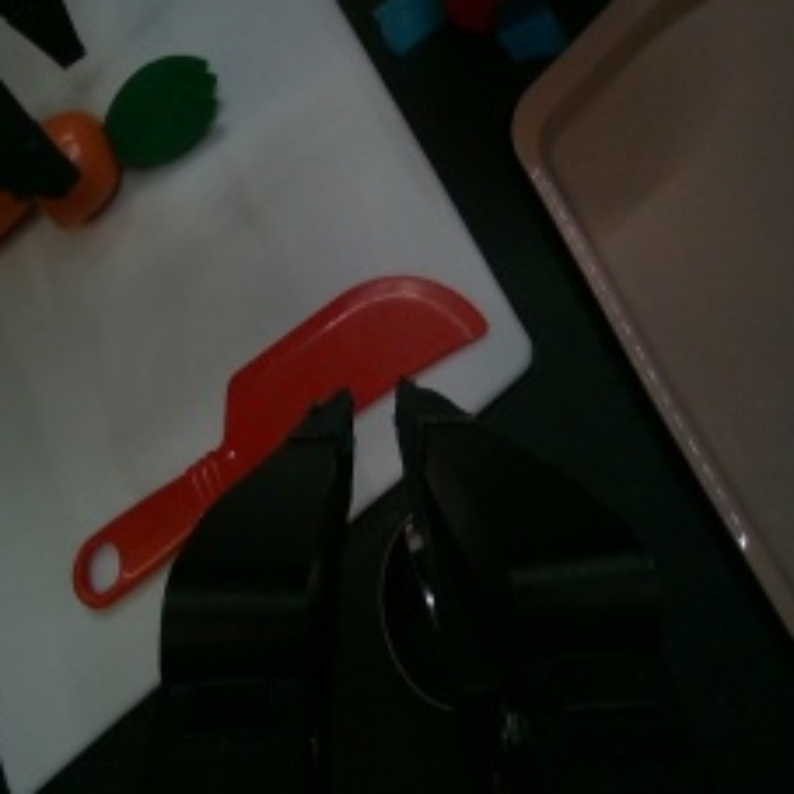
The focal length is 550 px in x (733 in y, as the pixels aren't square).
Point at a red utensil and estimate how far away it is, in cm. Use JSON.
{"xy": [379, 334], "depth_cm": 22.9}
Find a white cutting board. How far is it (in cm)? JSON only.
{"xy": [54, 383], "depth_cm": 25.9}
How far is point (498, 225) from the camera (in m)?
0.23
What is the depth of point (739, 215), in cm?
20.8
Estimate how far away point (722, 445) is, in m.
0.20
